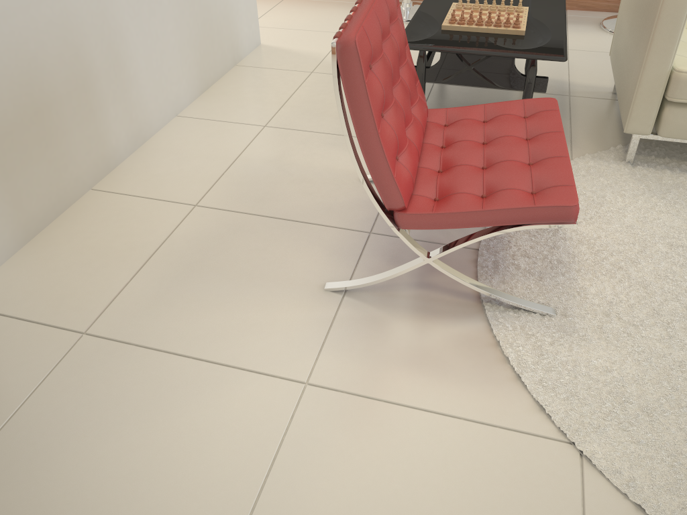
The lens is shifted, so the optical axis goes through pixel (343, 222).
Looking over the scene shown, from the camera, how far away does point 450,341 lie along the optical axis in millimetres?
1705

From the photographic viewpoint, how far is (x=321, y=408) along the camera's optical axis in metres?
1.53

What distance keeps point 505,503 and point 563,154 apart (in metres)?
0.99

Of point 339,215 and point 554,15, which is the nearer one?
point 339,215

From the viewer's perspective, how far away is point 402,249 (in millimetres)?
2056

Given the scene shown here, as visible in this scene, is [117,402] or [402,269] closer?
[117,402]

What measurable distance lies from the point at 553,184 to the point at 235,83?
212 centimetres

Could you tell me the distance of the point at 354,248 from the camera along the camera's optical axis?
2.06m

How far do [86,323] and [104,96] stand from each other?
41.1 inches

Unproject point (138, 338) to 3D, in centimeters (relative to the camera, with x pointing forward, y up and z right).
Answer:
(174, -34, -60)

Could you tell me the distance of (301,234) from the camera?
2137 mm

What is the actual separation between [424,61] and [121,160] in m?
1.38

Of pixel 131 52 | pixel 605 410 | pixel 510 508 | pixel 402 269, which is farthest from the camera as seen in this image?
pixel 131 52

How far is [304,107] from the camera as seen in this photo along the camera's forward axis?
301cm

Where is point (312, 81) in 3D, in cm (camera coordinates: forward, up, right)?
(328, 78, -17)

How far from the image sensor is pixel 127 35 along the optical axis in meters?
2.50

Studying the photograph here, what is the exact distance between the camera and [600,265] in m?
1.95

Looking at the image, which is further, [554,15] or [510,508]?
[554,15]

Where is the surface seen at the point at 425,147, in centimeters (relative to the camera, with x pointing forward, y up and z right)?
(197, 25, 27)

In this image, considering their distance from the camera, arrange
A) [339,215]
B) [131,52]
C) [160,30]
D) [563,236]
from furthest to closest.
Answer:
[160,30] → [131,52] → [339,215] → [563,236]

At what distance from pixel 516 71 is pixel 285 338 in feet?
4.94

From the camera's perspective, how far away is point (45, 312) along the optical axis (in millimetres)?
1840

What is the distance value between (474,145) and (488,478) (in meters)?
1.01
